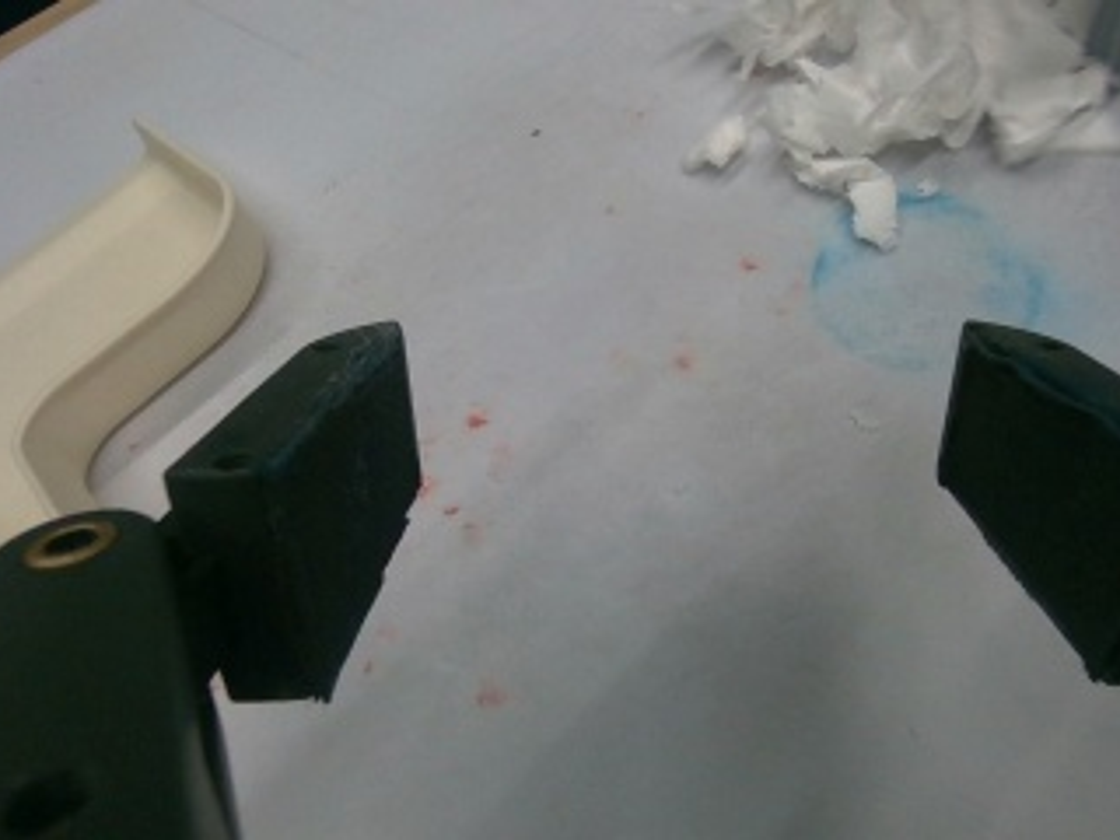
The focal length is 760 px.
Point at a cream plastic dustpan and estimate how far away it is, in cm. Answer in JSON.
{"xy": [96, 274], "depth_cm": 22.1}
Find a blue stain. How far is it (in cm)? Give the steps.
Location: (894, 299)
Endpoints: (813, 281), (1048, 281)
Span in pixels = 1048 - 813 = 235 px
Physical span ~ 4.6 cm
Depth = focal length * physical span / span in pixels = 760 * 4.6 / 235 = 14.9 cm
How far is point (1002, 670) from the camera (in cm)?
11.5
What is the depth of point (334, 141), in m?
0.236
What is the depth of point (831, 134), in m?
0.187
